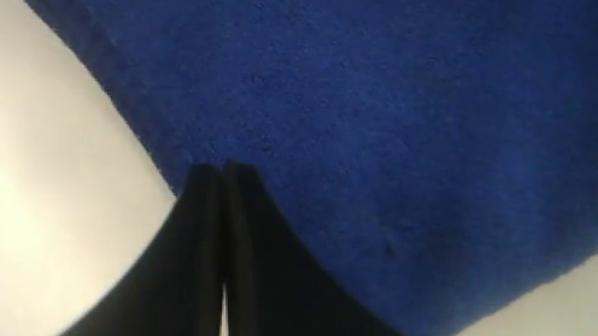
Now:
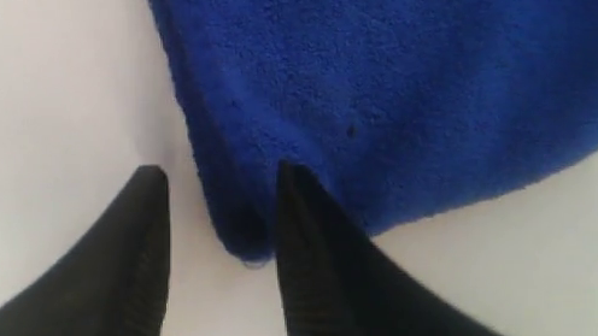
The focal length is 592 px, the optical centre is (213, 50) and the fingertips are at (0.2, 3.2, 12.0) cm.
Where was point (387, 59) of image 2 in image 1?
[401, 166]
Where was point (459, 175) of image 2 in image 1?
[514, 269]
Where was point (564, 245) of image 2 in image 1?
out of view
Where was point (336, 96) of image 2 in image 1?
[360, 216]
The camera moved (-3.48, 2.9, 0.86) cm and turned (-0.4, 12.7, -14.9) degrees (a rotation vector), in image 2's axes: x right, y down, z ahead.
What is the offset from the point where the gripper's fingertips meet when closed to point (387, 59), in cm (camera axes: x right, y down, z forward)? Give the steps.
Match in image 1: (401, 166)
Lens distortion: small
Corrected for the turn = (401, 166) rotated by (0.4, -12.7, 14.9) degrees = (232, 184)
Disparity in x = 232 - 387 = -155 px
Pixels from centre = 232 - 213 = 19 px
Depth = (focal length * move right - pixels from centre * move ahead) / disparity = (592 * (-3.48) - 19 * 0.86) / (-155) = (-2060.16 - 16.34) / (-155) = -2076.5 / (-155) = 13.4 cm
Right of the camera = (x - centre x) * depth / focal length = (387 - 213) * 13.4 / 592 = 3.9 cm
Down from the camera = (y - centre y) * depth / focal length = (59 - 50) * 13.4 / 592 = 0.2 cm
Offset = (right, down, depth) - fingertips = (3.9, 0.2, 13.4) - (0.2, 3.2, 12.0) = (3.7, -3.0, 1.4) cm
Between the fingers? no
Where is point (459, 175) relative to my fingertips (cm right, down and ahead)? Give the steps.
Match in image 1: (514, 269)
Lens distortion: small
Corrected for the turn = (514, 269) rotated by (0.4, -12.7, 14.9) degrees = (305, 298)
Disparity in x = 305 - 459 = -154 px
Pixels from centre = 305 - 213 = 92 px
Depth = (focal length * move right - pixels from centre * move ahead) / disparity = (592 * (-3.48) - 92 * 0.86) / (-154) = (-2060.16 - 79.12) / (-154) = -2139.28 / (-154) = 13.9 cm
Right of the camera = (x - centre x) * depth / focal length = (459 - 213) * 13.9 / 592 = 5.8 cm
Down from the camera = (y - centre y) * depth / focal length = (175 - 50) * 13.9 / 592 = 2.9 cm
Offset = (right, down, depth) - fingertips = (5.8, 2.9, 13.9) - (0.2, 3.2, 12.0) = (5.6, -0.3, 1.9) cm
Between the fingers? no
